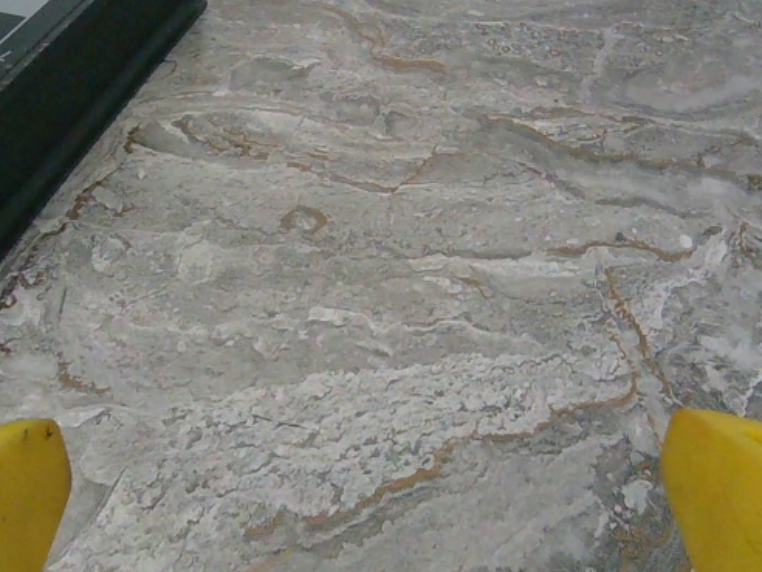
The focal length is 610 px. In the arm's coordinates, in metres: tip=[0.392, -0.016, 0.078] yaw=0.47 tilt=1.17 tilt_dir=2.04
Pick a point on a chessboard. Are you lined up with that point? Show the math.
Chessboard: at (22, 10)
Spot straight below the gripper: (363, 544)
Gap right in the image ≈ -0.113 m
Gap up in the image ≈ 0.149 m
Image right, in the arm's axes = (cos(yaw), sin(yaw)) = (cos(0.47), sin(0.47)) = (0.892, 0.453)
Image up, in the arm's axes = (-sin(yaw), cos(yaw)) = (-0.453, 0.892)
Move = gap right × image right + gap up × image up = -0.113 × (0.892, 0.453) + 0.149 × (-0.453, 0.892) = (-0.168, 0.082) m
New position = tip + move = (0.392, -0.016) + (-0.168, 0.082) = (0.224, 0.066) m
Distance to move = √((-0.168)² + 0.082²) = 0.187 m
Lined up (within 0.02 m)? 0.187 ≥ 0.02, so no
